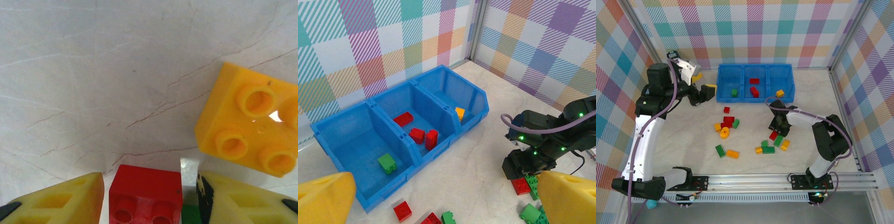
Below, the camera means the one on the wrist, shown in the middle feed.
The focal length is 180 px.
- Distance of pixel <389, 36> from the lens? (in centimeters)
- about 57.4 centimeters
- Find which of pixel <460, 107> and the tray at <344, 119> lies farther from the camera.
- pixel <460, 107>
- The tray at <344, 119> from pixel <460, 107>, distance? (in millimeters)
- about 389 millimeters
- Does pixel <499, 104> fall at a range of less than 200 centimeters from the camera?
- yes
